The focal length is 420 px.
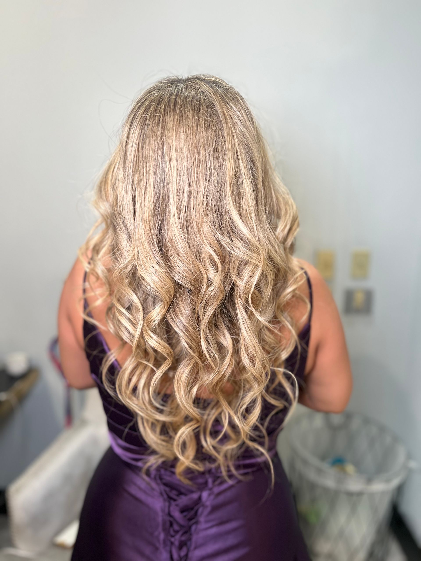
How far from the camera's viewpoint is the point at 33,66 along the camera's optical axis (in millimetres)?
1274

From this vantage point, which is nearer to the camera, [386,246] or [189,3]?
[189,3]

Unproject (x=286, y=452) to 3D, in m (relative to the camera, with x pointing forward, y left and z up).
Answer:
(1.78, -0.32, -0.72)

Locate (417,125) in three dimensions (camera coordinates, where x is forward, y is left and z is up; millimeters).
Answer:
(1364, -669, 501)

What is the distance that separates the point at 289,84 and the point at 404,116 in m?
0.39

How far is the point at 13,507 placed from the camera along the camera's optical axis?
1154 millimetres

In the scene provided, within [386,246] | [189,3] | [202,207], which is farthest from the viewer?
[386,246]

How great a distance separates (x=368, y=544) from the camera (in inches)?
60.3

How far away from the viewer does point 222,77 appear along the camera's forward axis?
1290 millimetres

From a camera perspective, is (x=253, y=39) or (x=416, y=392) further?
(x=416, y=392)

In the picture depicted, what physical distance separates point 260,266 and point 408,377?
117 cm

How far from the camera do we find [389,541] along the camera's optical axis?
64.4 inches

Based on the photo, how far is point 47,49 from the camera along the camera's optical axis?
4.13 ft

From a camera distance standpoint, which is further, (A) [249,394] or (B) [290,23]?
(B) [290,23]

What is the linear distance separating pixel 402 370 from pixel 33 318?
1.43m

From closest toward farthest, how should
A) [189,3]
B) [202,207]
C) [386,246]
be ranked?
[202,207] < [189,3] < [386,246]

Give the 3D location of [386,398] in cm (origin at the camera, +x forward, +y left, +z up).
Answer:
(170, -71, -48)

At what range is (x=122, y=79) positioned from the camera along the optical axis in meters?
1.29

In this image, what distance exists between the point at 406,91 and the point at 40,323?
4.90 ft

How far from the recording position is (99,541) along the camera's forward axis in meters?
0.89

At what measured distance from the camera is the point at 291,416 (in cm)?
171

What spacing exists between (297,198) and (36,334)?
1.09m

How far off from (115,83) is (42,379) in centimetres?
112
